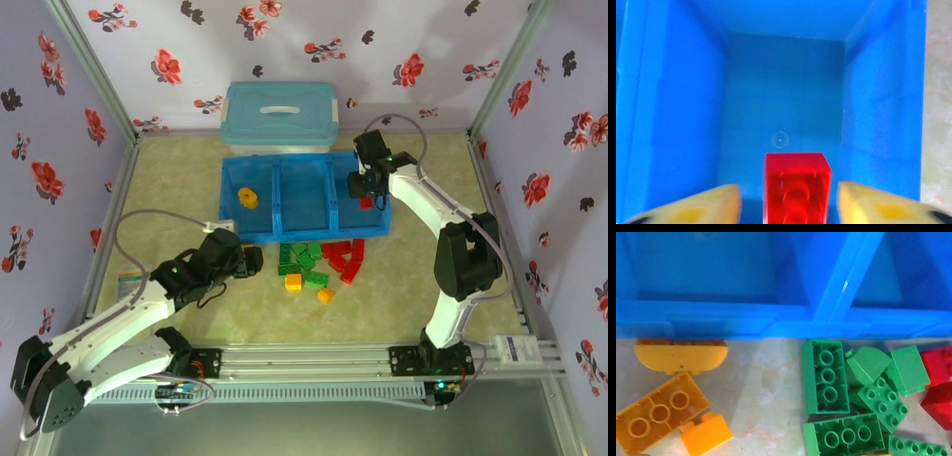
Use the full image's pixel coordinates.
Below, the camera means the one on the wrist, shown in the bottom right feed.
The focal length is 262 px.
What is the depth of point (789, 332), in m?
0.21
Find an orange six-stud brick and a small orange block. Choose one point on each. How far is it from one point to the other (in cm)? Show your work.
Orange six-stud brick: at (658, 413), depth ~ 18.3 cm
Small orange block: at (706, 435), depth ~ 17.7 cm
Difference in the image plane ~ 3.7 cm
Depth difference = 18.3 - 17.7 = 0.6 cm
Straight-line distance = sqrt(difference in the image plane**2 + depth difference**2) = sqrt(3.7**2 + 0.6**2) = 3.7 cm
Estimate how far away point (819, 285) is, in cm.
17.7
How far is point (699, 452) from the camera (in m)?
0.17
